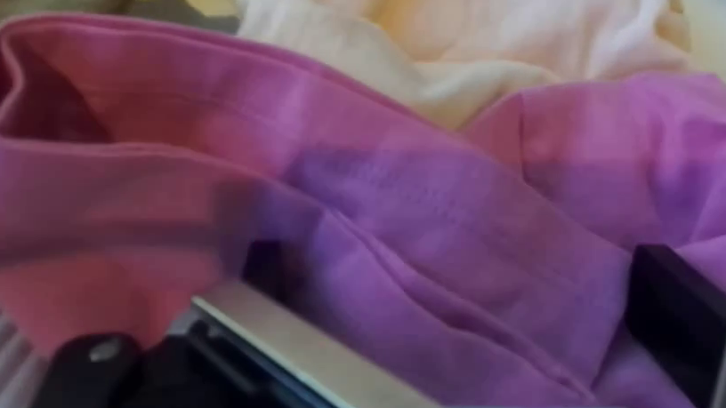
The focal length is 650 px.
Pixel x=713, y=58 is it farther from camera than pixel x=110, y=126?
1: No
2: Yes
2
How far is pixel x=76, y=22 from me, looking through this camera?
1: 12.5 cm
2: 44.0 cm
3: 23.5 cm
4: 6.7 cm
1
the depth at pixel x=595, y=49?
1: 30.8 cm
2: 21.0 cm
2
Of the two, pixel x=482, y=47 and pixel x=300, y=390, which one is farther back?
1: pixel x=300, y=390
2: pixel x=482, y=47
2
Quick one: depth of pixel x=61, y=202?
1: 21.5 cm
2: 12.2 cm
2
Work out how far pixel x=110, y=126 is from pixel x=76, y=22.
1: 2.2 cm
2: 1.2 cm
3: 0.6 cm
4: 4.2 cm
1
Taking depth into account, what's the distance between pixel x=482, y=47 and pixel x=61, y=202?
1: 14.5 cm
2: 10.2 cm
3: 20.7 cm
4: 29.4 cm
1
